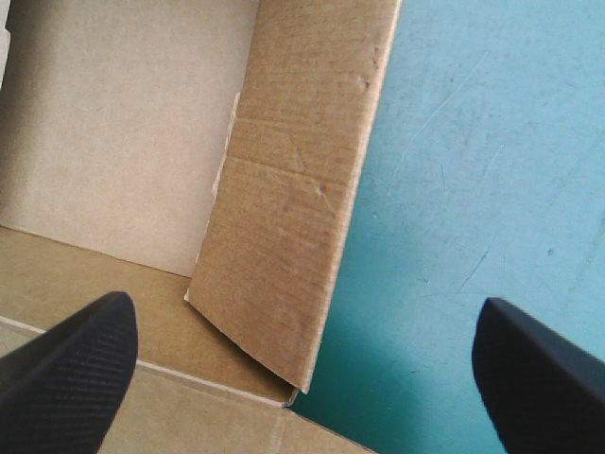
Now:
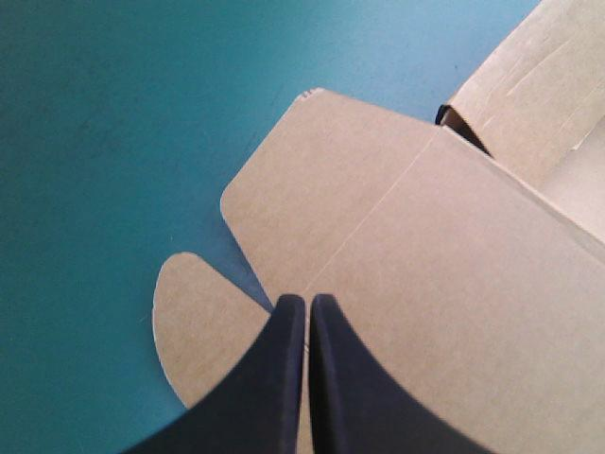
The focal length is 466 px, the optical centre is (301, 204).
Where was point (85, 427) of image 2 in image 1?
out of view
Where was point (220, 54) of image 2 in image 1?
out of view
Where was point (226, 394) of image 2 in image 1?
on the gripper
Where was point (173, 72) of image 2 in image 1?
out of view
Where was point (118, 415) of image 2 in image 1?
out of view
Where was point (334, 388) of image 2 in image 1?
on the gripper
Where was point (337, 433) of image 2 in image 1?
on the gripper
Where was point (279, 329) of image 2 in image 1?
on the gripper
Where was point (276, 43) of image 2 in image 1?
out of view
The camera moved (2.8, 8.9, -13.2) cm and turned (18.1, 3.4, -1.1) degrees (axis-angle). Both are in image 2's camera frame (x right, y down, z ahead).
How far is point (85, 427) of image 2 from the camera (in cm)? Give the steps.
In image 1: out of view, so can't triangulate
Estimated depth ≈ 36.0 cm
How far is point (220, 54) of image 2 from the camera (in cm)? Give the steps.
In image 1: out of view, so can't triangulate
Estimated depth ≈ 45.6 cm
